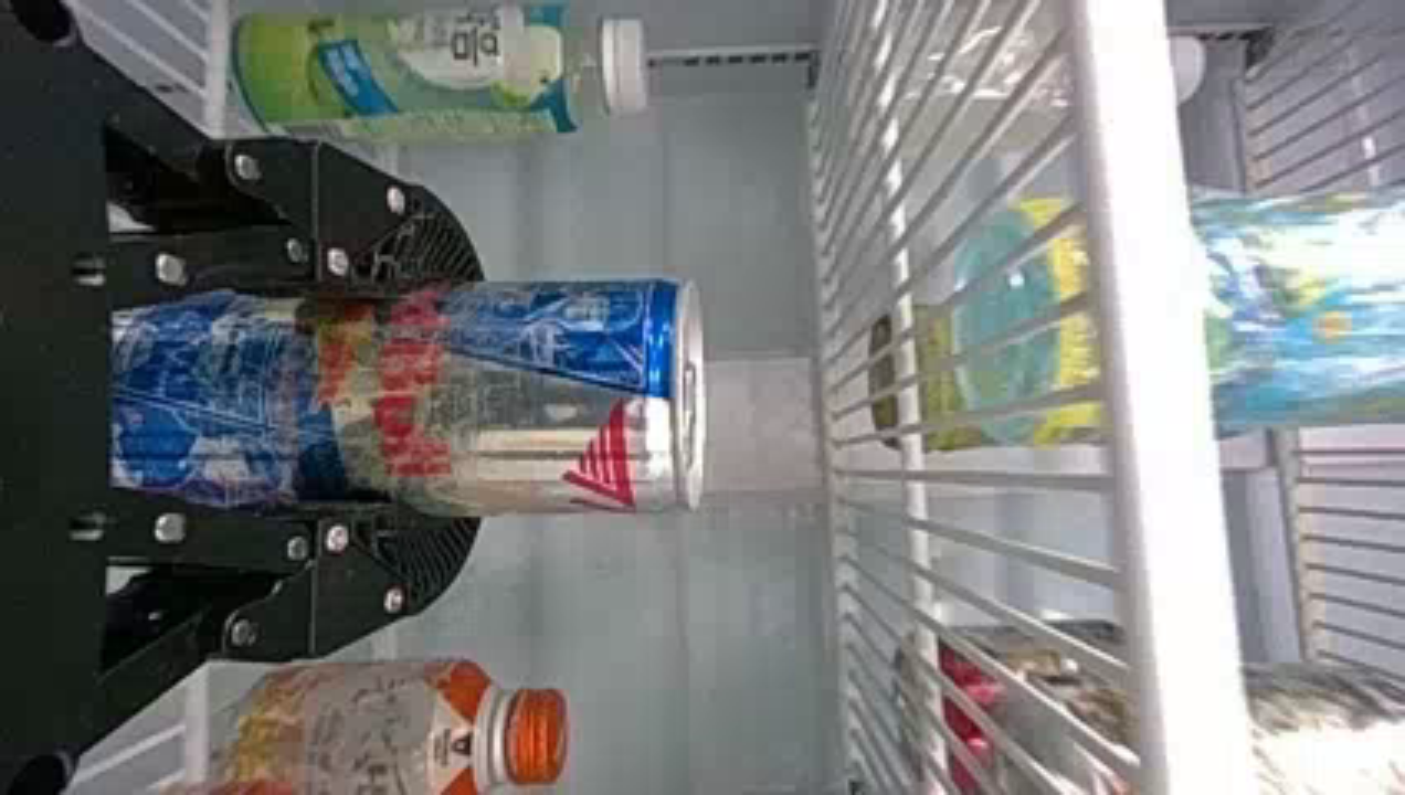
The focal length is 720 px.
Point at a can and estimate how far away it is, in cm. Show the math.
Location: (485, 399)
Edge pixels: (409, 296), (409, 501)
Size in the image = 501 - 296 = 205 px
Actual size ≈ 4.4 cm
Distance = focal length * actual size / size in the image = 720 * 4.4 / 205 = 15.5 cm
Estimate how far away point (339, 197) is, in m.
0.13
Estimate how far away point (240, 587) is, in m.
0.11
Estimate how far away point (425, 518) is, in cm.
15.6
